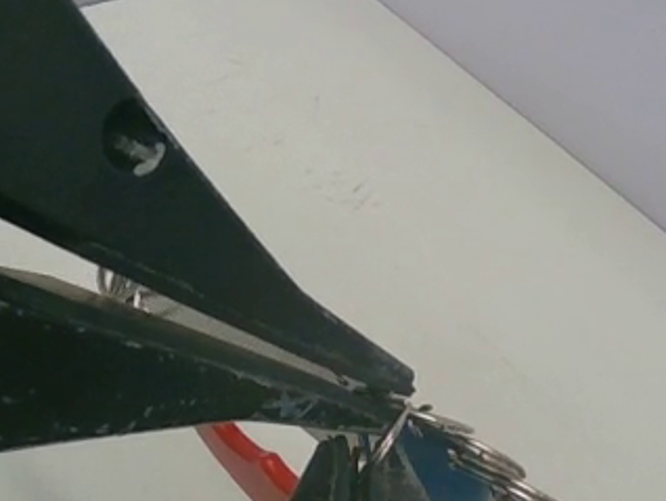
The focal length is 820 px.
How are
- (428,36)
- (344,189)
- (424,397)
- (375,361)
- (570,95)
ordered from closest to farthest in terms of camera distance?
(375,361), (424,397), (344,189), (570,95), (428,36)

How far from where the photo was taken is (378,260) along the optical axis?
1.914 ft

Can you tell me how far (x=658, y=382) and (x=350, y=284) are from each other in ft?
0.780

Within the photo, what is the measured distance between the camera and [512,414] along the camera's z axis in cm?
52.1

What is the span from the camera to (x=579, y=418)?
1.755 ft

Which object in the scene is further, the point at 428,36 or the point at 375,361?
the point at 428,36

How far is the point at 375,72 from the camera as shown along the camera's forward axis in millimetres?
751

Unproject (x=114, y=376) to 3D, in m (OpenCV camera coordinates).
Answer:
(-0.026, 0.015, 0.095)

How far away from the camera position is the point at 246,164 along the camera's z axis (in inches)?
24.19

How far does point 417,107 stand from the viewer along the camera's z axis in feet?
2.402

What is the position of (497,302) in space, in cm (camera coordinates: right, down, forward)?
(11.9, 3.8, 58.9)

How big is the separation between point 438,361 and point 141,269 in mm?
453

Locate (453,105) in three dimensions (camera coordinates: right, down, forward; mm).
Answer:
(108, -127, 750)

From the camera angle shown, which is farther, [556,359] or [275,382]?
[556,359]

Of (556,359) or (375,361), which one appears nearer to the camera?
(375,361)

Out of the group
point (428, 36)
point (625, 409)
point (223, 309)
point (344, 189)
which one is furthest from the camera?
point (428, 36)

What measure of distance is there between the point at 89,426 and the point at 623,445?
0.499 m

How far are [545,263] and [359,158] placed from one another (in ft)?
0.550

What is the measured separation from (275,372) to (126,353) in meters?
0.029

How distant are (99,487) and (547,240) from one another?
1.324 ft

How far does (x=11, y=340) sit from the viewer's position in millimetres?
81

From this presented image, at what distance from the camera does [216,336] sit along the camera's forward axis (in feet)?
0.379

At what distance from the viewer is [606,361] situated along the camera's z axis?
0.580 m
